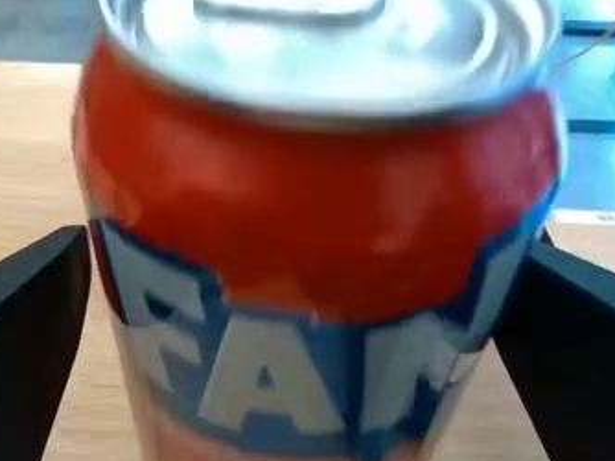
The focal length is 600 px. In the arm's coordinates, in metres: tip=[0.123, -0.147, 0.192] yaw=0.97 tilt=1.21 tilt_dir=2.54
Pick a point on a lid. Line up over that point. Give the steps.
Lid: pixel (317, 11)
Spot straight below the gripper: (291, 251)
Gap right in the picture ~ 0.001 m
Gap up in the picture ~ -0.007 m (measured in the arm's xy plane; from this camera angle, the point appears above the landing spot)
Picture right, in the arm's axes = (cos(yaw), sin(yaw)) = (cos(0.97), sin(0.97)) = (0.565, 0.825)
Picture up, in the arm's axes = (-sin(yaw), cos(yaw)) = (-0.825, 0.565)
Move = gap right * picture right + gap up * picture up = 0.001 * (0.565, 0.825) + (-0.007) * (-0.825, 0.565) = (0.006, -0.003) m
Goal = tip + move = (0.123, -0.147) + (0.006, -0.003) = (0.129, -0.150) m
Length of the move = sqrt(0.006**2 + (-0.003)**2) = 0.007 m
Lined up already (within 0.02 m)? 0.007 < 0.02, so yes
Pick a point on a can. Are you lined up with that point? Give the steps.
Can: pixel (317, 124)
Spot straight below the gripper: (291, 251)
Gap right in the picture ~ -0.001 m
Gap up in the picture ~ -0.022 m (measured in the arm's xy plane; from this camera angle, the point appears above the landing spot)
Picture right, in the arm's axes = (cos(yaw), sin(yaw)) = (cos(0.97), sin(0.97)) = (0.565, 0.825)
Picture up, in the arm's axes = (-sin(yaw), cos(yaw)) = (-0.825, 0.565)
Move = gap right * picture right + gap up * picture up = -0.001 * (0.565, 0.825) + (-0.022) * (-0.825, 0.565) = (0.018, -0.013) m
Goal = tip + move = (0.123, -0.147) + (0.018, -0.013) = (0.141, -0.160) m
Length of the move = sqrt(0.018**2 + (-0.013)**2) = 0.022 m
Lined up (within 0.02 m)? 0.022 >= 0.02, so no
